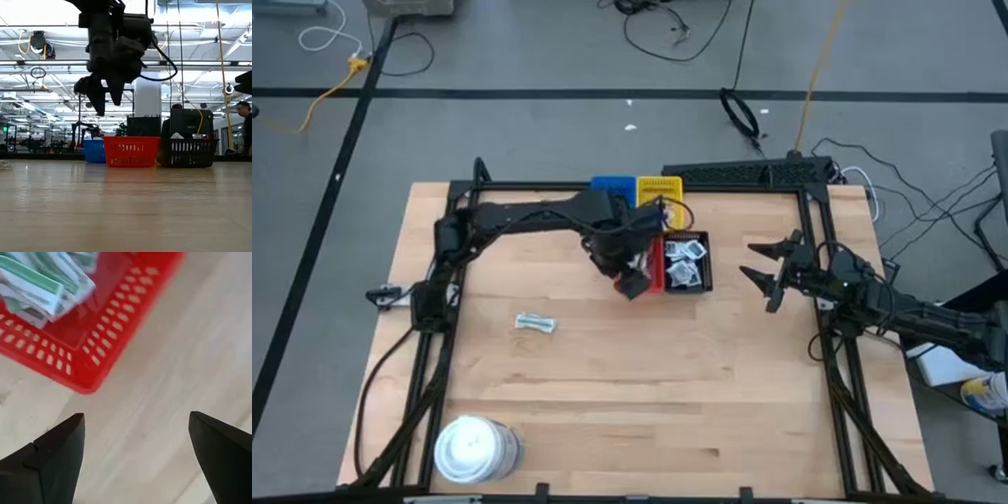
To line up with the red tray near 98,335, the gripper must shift left.
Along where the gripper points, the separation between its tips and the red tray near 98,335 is 7.7 centimetres.
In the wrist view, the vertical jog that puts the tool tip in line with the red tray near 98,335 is 2.8 centimetres up.
